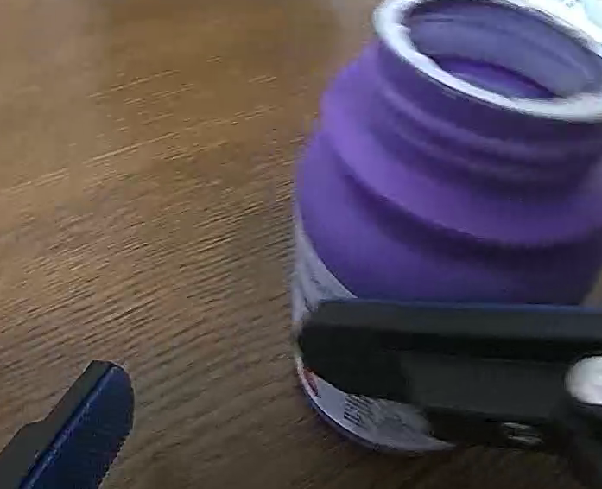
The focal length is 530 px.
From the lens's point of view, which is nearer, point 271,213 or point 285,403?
point 285,403

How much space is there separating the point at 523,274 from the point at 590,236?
0.043 ft

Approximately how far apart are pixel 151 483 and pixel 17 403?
0.158ft

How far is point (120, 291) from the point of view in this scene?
0.164m

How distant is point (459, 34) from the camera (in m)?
0.085

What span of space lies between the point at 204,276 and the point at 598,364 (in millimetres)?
132

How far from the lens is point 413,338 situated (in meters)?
0.074

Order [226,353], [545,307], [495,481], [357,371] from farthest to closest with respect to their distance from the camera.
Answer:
1. [226,353]
2. [495,481]
3. [357,371]
4. [545,307]

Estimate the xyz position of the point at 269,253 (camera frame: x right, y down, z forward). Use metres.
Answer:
(-0.011, 0.003, 0.176)

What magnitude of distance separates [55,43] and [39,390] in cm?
21.5

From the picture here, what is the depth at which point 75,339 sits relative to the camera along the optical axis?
0.499ft

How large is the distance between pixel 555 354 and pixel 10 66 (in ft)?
0.979

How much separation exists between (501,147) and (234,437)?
10.4cm

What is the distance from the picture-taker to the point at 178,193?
193 millimetres

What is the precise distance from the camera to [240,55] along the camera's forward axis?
0.259m

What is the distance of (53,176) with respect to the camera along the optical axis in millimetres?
198

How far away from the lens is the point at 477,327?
6.9 cm

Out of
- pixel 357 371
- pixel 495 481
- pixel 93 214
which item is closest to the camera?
pixel 357 371

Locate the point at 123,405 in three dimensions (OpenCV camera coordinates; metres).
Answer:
(-0.038, 0.034, 0.105)

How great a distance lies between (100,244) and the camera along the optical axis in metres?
0.177

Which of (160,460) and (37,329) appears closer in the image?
(160,460)

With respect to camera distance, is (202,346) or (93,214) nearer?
(202,346)

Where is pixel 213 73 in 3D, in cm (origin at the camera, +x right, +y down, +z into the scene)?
(-4.4, -8.3, 24.8)
